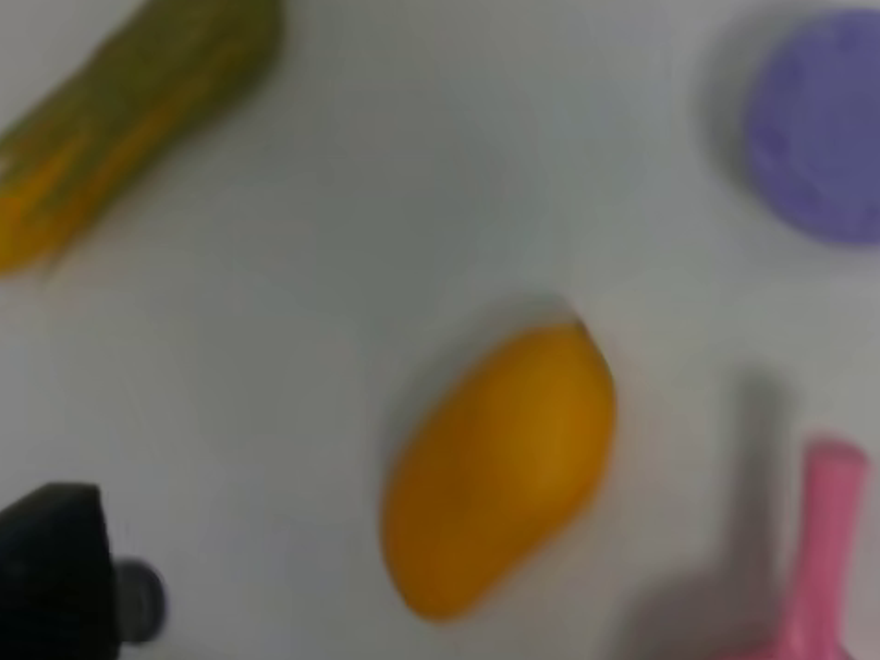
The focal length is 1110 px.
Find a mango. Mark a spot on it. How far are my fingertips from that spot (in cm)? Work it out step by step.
Where the fingertips would meet: pixel (592, 579), depth ≈ 12.0 cm
Mango: pixel (501, 470), depth ≈ 39.5 cm
Ahead = object depth - fingertip depth = 39.5 - 12.0 = 27.5 cm
Right of the fingertips ≈ -2.1 cm
Down from the fingertips ≈ 3.2 cm
Straight-line distance = sqrt(ahead^2 + right^2 + down^2) = sqrt(27.5^2 + (-2.1)^2 + 3.2^2) = 27.8 cm
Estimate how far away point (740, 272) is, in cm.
42.7
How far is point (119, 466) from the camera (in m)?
0.50
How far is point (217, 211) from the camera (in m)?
0.49
